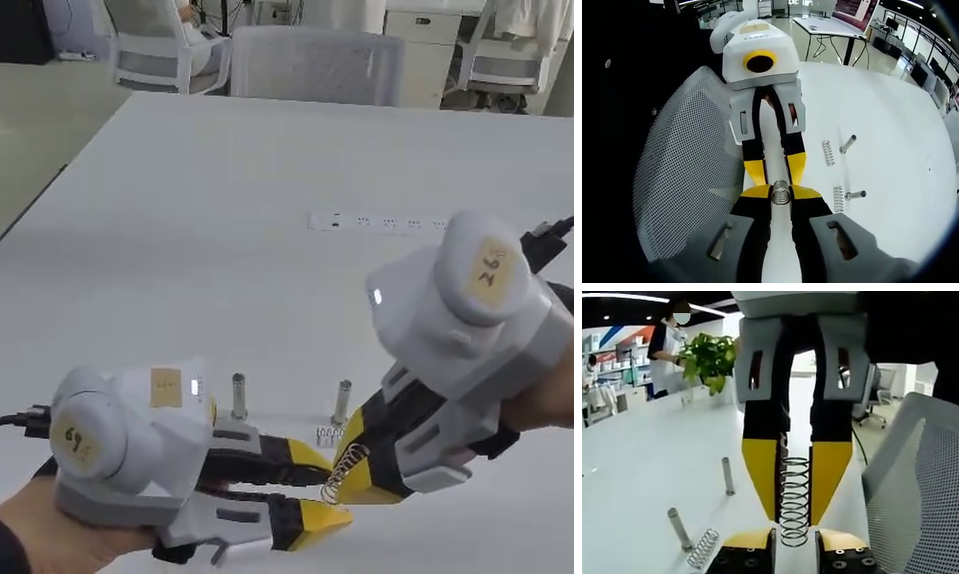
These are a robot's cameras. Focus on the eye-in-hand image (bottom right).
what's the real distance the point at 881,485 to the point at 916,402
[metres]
0.132 m.
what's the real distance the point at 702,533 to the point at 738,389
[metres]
0.193 m.
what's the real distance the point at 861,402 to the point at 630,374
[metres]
4.000 m.
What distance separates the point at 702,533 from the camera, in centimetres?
22.1 cm.
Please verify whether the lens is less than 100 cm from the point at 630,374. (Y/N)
N.
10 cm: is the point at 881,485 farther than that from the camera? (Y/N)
Y.
